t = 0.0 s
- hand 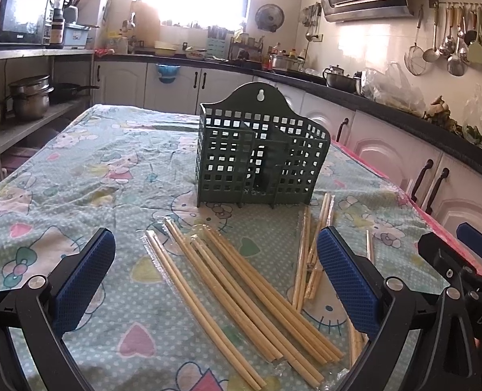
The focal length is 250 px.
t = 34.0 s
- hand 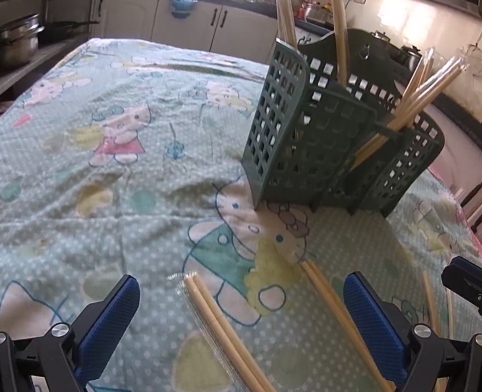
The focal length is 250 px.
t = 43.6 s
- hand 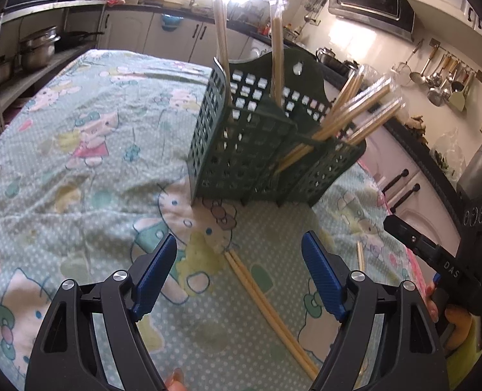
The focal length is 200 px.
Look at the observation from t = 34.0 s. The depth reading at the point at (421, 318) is 16 cm.
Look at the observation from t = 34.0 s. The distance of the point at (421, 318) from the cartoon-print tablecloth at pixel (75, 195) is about 31 cm.
